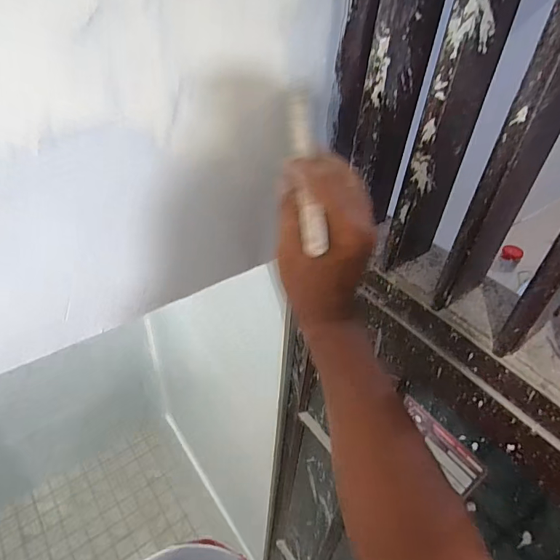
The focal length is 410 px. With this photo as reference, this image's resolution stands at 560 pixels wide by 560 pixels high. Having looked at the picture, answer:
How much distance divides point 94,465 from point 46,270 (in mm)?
2301

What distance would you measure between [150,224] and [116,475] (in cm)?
231.3

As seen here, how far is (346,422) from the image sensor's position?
345 mm

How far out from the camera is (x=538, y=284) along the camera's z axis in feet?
1.17

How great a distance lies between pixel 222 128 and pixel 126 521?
7.783 feet

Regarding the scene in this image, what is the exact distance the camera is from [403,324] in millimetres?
502

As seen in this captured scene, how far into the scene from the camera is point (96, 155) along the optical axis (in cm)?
34.1

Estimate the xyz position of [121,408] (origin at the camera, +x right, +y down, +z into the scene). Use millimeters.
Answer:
(-884, 718, 2320)

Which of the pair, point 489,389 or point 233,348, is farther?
point 233,348

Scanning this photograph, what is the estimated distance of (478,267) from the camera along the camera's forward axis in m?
0.45

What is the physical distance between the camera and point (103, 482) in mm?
2251

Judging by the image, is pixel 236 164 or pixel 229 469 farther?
pixel 229 469

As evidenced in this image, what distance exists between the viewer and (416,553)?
11.86 inches

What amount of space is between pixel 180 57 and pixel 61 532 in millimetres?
2512

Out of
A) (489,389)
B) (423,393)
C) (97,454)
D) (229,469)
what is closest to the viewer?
(489,389)

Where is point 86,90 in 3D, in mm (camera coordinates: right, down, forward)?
(-144, -141, 310)

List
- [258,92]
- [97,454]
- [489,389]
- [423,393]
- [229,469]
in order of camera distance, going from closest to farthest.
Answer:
[258,92] → [489,389] → [423,393] → [229,469] → [97,454]

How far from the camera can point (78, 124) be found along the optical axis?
1.048 feet

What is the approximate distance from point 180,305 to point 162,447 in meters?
0.94

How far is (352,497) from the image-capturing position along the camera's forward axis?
0.33 metres

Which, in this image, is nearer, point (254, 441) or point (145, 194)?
point (145, 194)

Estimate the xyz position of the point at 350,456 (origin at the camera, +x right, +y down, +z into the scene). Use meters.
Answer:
(0.057, 0.144, 0.340)

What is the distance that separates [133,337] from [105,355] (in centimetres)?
16.8
